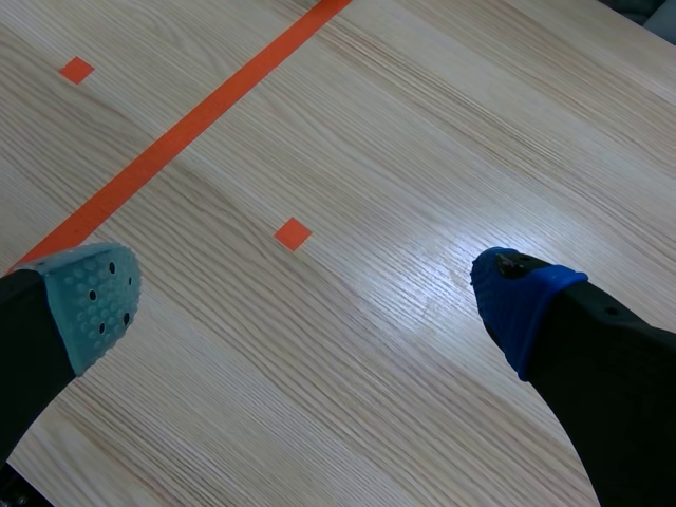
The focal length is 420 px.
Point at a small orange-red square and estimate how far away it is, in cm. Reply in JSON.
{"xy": [294, 232], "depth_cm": 30.1}
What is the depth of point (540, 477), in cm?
26.8
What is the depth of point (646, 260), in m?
0.33
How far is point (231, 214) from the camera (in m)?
0.30
